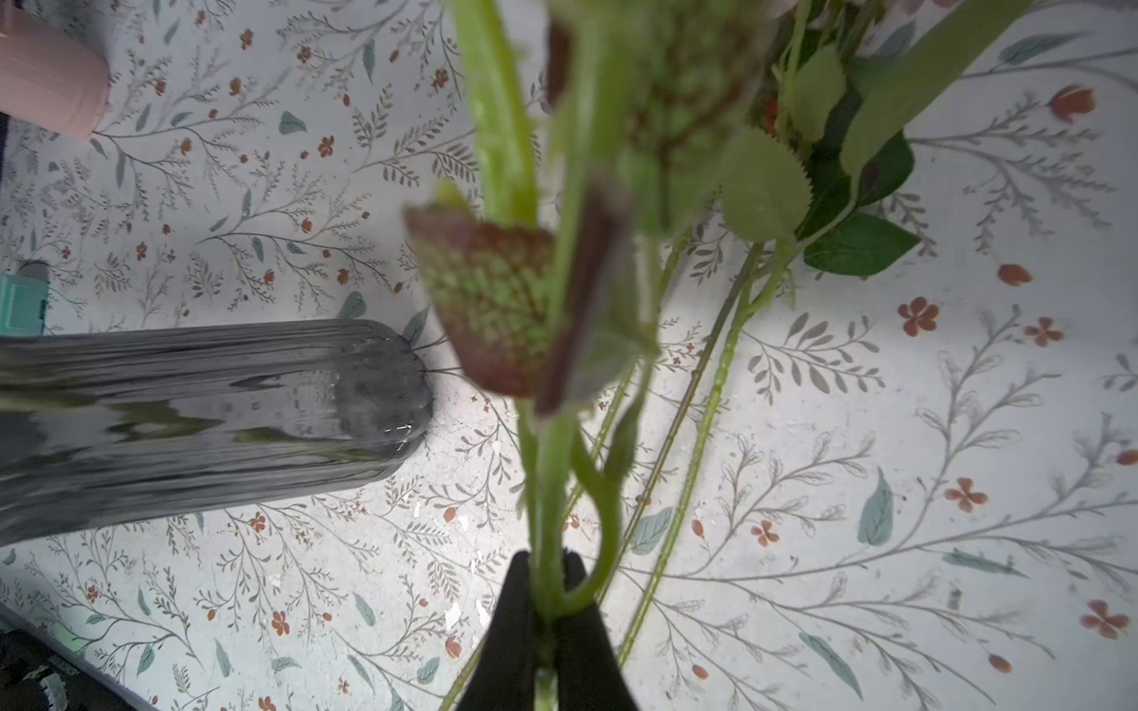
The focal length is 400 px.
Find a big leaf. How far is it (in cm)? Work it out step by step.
Pixel: (867, 243)
Edge pixels: (842, 222), (878, 272)
Size in pixels = sqrt((878 - 842)**2 + (272 - 222)**2) = 62 px
Real size ~ 3.1 cm
Depth = focal length * real size / size in pixels = 400 * 3.1 / 62 = 20.0 cm
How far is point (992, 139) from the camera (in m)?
0.19
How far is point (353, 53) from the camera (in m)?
0.31
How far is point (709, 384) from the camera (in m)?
0.22
